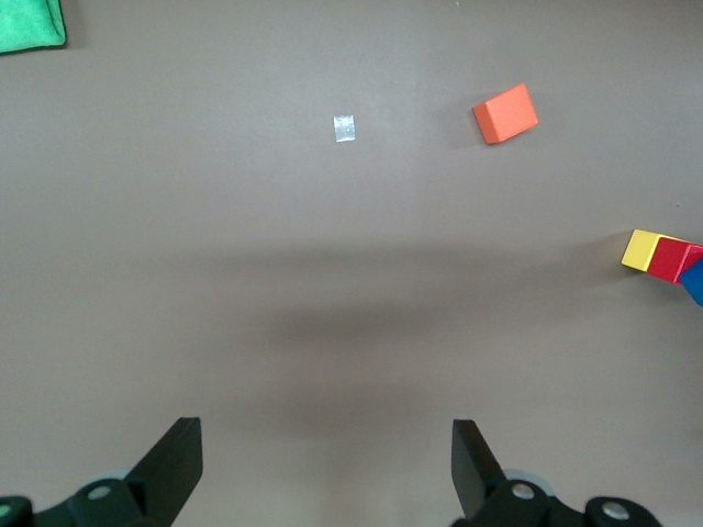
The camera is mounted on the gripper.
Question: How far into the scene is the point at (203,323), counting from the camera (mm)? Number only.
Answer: 579

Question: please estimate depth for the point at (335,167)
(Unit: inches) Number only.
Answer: 21.1

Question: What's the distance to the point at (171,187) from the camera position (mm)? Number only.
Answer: 536

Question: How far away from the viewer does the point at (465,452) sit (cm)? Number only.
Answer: 13.1

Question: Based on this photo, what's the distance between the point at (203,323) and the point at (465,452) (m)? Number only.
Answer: 0.509

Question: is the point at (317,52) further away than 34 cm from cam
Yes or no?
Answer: yes

